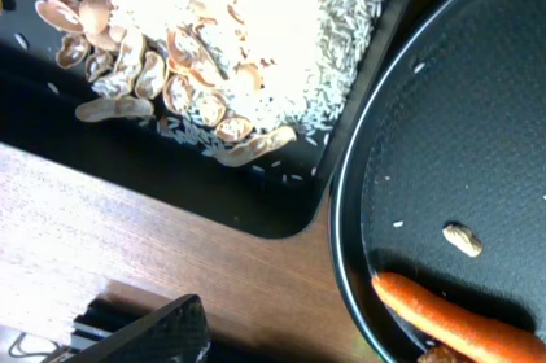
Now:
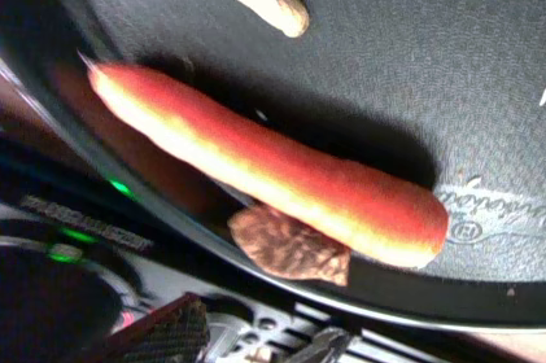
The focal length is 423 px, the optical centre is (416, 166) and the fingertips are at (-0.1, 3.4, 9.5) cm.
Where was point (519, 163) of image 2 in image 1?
out of view
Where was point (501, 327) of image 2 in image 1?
out of view
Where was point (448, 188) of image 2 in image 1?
[545, 333]
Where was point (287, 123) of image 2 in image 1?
[463, 301]
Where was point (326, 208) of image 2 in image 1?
[485, 348]
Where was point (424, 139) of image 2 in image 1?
[533, 305]
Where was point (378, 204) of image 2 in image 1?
[512, 345]
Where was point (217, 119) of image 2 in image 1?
[429, 300]
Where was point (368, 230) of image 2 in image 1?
[508, 361]
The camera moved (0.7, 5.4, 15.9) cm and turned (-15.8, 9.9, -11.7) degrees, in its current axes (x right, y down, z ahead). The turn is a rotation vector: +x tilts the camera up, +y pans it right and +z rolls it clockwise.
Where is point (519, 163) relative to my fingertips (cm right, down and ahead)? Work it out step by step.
In image 1: out of view, so can't triangulate
Estimated depth ≈ 17.3 cm
Right of the camera = (x − centre x) × depth / focal length = (519 − 416) × 17.3 / 423 = 4.2 cm
Down from the camera = (y − centre y) × depth / focal length = (163 − 166) × 17.3 / 423 = -0.1 cm
From the fingertips = (right, down, depth) − fingertips = (4.2, -0.1, 17.3) − (-0.1, 3.4, 9.5) = (4.3, -3.5, 7.8) cm
Would closing now pinch that exact spot? no
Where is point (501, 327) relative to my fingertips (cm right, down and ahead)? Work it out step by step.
In image 1: out of view, so can't triangulate
Estimated depth ≈ 22.9 cm
Right of the camera = (x − centre x) × depth / focal length = (501 − 416) × 22.9 / 423 = 4.6 cm
Down from the camera = (y − centre y) × depth / focal length = (327 − 166) × 22.9 / 423 = 8.7 cm
From the fingertips = (right, down, depth) − fingertips = (4.6, 8.7, 22.9) − (-0.1, 3.4, 9.5) = (4.7, 5.3, 13.4) cm
Would closing now pinch that exact spot? no
